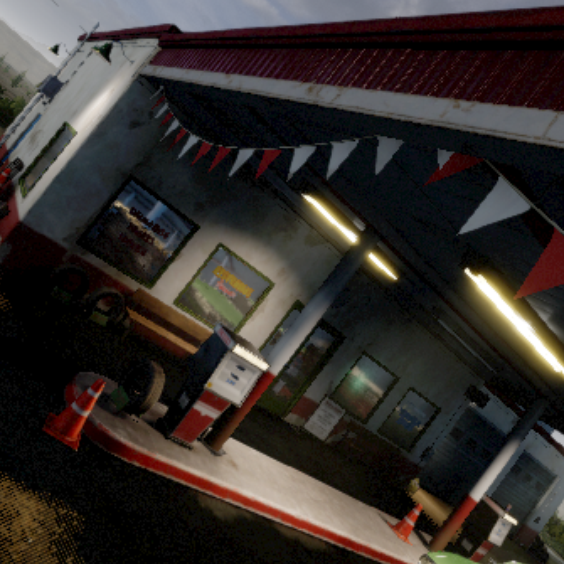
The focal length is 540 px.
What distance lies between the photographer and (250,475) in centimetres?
811

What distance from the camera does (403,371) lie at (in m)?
15.0

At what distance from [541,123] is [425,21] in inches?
57.3

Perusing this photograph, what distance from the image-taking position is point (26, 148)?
12762 millimetres

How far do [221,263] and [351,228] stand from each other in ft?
9.70

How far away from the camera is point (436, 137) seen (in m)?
3.19

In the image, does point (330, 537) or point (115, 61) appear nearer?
point (330, 537)

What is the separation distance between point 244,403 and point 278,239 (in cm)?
455

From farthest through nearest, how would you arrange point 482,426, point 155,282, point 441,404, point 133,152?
1. point 482,426
2. point 441,404
3. point 155,282
4. point 133,152

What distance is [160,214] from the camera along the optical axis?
1018 centimetres

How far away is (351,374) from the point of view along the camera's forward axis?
558 inches

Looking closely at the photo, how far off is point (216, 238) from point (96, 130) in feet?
10.2

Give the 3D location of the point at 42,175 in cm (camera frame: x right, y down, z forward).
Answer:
(-440, -198, 971)

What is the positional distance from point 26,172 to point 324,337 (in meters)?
7.69

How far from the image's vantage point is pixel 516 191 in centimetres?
281

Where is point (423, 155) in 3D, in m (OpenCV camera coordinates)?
(1.19, -1.08, 4.48)

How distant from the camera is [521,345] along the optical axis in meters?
9.27

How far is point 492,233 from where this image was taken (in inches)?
200

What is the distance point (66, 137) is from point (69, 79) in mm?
4814

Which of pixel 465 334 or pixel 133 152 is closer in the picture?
pixel 133 152

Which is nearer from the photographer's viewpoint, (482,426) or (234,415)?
(234,415)

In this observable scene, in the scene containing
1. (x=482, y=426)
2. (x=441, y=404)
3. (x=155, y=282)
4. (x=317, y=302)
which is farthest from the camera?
(x=482, y=426)

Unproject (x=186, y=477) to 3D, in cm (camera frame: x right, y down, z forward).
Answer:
(-119, 237, 687)
